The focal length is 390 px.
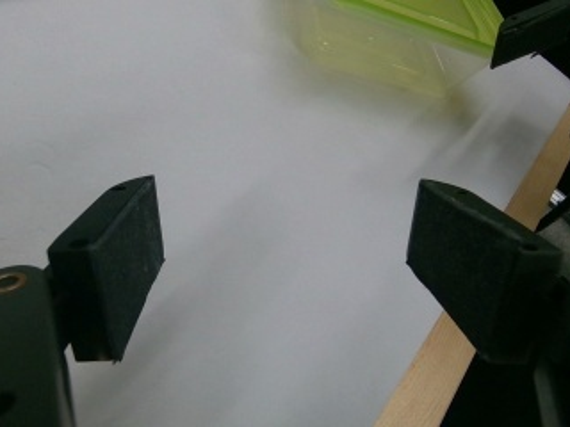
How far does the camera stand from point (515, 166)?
0.289 metres

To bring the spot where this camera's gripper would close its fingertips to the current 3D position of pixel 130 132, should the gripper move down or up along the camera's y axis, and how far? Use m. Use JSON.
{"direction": "up", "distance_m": 0.033}

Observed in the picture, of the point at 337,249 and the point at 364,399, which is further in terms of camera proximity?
the point at 337,249

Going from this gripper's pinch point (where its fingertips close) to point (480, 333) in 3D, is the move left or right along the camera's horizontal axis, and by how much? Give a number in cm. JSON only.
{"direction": "right", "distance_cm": 4.3}

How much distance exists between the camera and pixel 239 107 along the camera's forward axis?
20.9cm

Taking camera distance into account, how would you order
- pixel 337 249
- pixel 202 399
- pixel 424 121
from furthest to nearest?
pixel 424 121 > pixel 337 249 > pixel 202 399

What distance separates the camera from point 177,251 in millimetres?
152

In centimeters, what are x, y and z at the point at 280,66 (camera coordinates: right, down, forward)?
(-0.3, -9.2, 24.1)

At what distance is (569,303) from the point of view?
0.070m

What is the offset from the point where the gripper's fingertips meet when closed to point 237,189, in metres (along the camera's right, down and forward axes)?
(-0.020, -0.007, 0.072)

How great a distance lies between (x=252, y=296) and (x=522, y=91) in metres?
0.339

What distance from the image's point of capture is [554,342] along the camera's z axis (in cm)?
7.2

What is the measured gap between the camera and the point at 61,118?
162mm

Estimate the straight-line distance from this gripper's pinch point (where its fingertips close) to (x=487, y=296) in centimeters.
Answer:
5.5

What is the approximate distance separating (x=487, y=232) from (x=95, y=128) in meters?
0.156

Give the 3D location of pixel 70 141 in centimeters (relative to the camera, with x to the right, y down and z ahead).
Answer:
(-9.1, -3.1, 15.8)

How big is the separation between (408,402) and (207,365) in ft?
0.278

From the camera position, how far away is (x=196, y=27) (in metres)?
0.231

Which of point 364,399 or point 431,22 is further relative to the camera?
point 431,22

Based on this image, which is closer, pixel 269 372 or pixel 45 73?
pixel 269 372

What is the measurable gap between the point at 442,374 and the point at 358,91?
0.176 meters

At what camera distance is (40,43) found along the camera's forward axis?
178mm

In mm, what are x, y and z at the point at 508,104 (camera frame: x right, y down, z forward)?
(187, -92, 336)

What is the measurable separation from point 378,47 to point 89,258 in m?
0.262

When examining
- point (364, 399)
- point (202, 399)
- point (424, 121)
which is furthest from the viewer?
point (424, 121)

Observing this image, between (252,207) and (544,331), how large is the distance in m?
0.123

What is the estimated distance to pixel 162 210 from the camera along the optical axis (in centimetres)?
15.9
